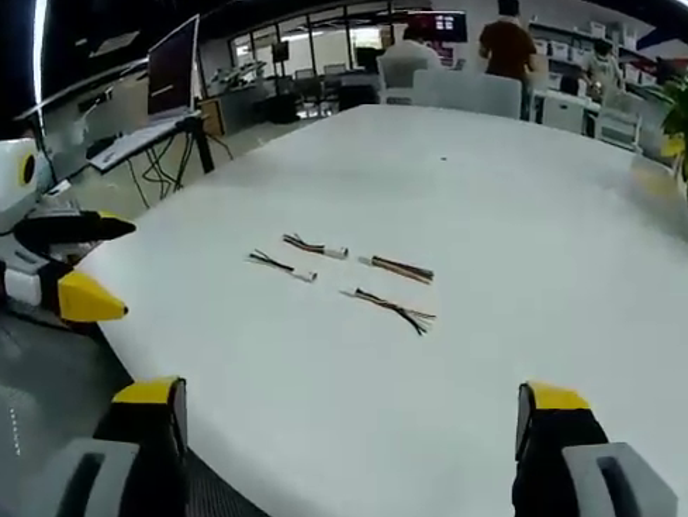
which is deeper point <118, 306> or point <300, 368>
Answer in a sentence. That would be point <300, 368>.
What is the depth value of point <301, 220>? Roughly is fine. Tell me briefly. Depth: 16 inches.
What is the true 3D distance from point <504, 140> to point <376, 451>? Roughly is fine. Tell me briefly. Around 31 inches.
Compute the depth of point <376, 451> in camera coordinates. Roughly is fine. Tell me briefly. 7 inches from the camera.
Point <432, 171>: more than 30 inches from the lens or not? no
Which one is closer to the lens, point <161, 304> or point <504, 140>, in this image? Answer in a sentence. It looks like point <161, 304> is nearer.
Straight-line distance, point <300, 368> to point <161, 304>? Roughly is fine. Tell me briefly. Estimated: 8 inches.
